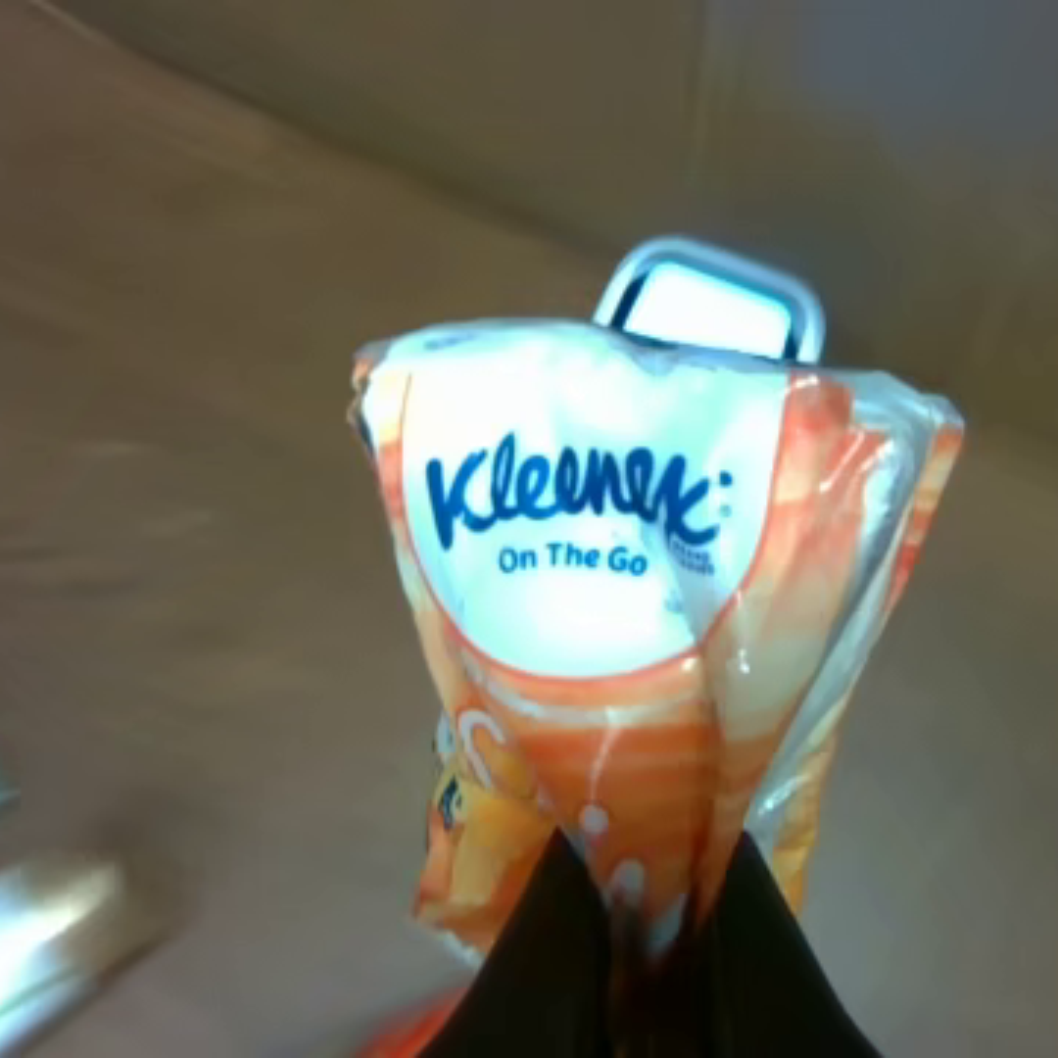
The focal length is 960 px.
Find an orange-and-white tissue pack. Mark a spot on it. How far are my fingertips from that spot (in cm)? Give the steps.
Where the fingertips would meet: at (668, 875), depth: about 9.5 cm
Orange-and-white tissue pack: at (662, 501), depth: about 7.7 cm
Ahead = object depth - fingertip depth = 7.7 - 9.5 = -1.8 cm
Right of the fingertips: about 0.0 cm
Down from the fingertips: about -3.7 cm
Distance = sqrt(ahead^2 + right^2 + down^2) = sqrt((-1.8)^2 + 0.0^2 + (-3.7)^2) = 4.1 cm
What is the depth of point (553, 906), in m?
0.07
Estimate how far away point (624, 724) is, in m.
0.08
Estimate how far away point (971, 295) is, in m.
0.41
